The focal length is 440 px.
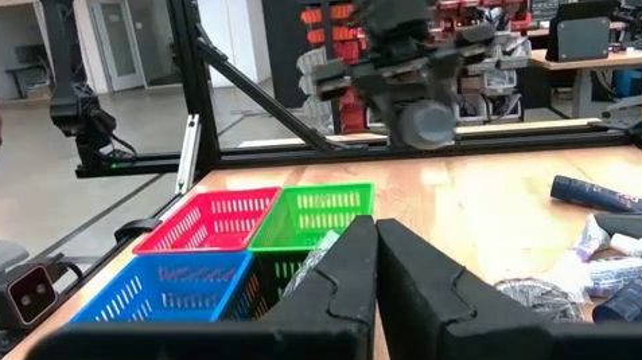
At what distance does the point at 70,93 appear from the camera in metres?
0.763

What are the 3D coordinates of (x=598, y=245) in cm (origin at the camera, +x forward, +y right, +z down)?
(41.7, 26.9, 6.3)

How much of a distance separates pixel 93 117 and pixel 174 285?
1.795ft

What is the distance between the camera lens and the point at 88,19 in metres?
4.269

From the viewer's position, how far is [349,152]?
0.766 metres

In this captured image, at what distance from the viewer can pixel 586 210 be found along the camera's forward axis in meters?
0.510

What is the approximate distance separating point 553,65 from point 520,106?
0.304 metres

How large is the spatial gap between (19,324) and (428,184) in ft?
1.655

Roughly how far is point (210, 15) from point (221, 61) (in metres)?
4.086

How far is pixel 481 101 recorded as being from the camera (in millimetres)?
2234

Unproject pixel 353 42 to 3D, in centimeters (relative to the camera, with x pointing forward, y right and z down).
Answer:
(255.8, 19.4, -82.7)

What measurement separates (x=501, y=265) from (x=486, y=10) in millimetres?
1927

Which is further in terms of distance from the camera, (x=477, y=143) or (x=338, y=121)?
(x=338, y=121)

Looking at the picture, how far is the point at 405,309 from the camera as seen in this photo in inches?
2.93

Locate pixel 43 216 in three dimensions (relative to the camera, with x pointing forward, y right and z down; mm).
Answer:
(2884, -1816, 239)

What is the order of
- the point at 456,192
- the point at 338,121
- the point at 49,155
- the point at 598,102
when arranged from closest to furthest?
the point at 456,192
the point at 338,121
the point at 598,102
the point at 49,155

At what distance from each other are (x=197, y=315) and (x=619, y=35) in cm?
269.2

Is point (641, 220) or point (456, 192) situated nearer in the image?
point (641, 220)

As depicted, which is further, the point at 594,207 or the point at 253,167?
the point at 253,167

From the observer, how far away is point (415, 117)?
41.7cm

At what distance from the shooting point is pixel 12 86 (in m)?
4.469

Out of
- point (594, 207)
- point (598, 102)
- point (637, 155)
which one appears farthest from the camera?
point (598, 102)

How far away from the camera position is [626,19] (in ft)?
7.654
